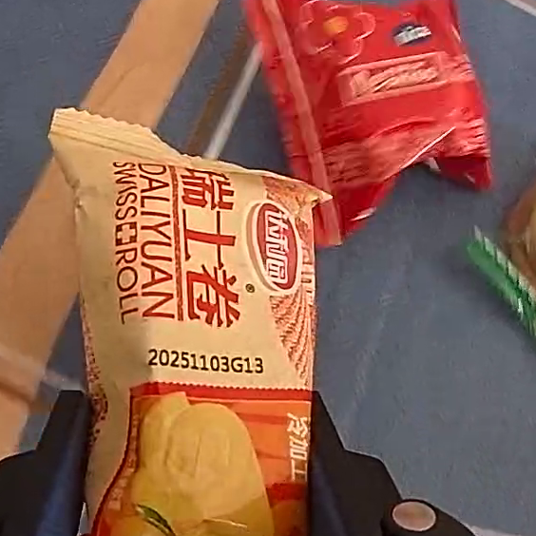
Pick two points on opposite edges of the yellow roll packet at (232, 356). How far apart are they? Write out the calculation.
Real span ≈ 4.0 cm
Endpoints: (84, 362), (313, 354)
Span in pixels = sqrt((313 - 84)^2 + (362 - 354)^2) = 229 px
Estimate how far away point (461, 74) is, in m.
0.152
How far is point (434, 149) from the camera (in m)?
0.156
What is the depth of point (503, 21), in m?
0.215
